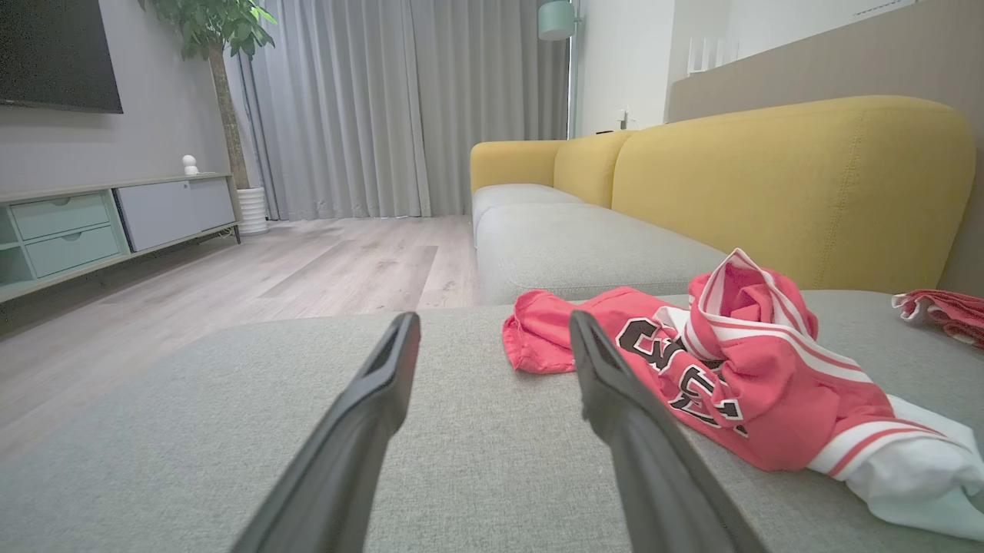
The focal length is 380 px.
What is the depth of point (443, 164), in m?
3.678
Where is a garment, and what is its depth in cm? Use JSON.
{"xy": [729, 359], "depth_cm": 24.0}
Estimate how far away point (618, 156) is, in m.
1.669
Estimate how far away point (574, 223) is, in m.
1.105
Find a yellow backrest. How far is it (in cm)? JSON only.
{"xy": [821, 185], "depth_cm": 67.2}
